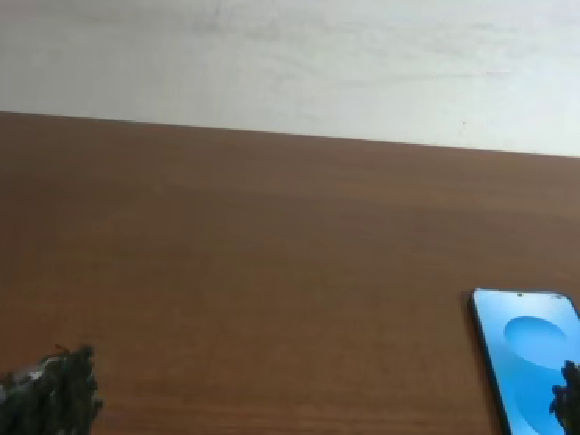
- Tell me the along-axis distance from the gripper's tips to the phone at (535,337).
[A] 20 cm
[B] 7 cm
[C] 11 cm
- A
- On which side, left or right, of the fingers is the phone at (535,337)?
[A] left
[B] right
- B
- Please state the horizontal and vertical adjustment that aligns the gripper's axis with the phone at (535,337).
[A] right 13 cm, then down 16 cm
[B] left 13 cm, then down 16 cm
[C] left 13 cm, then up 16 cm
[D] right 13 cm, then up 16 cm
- A
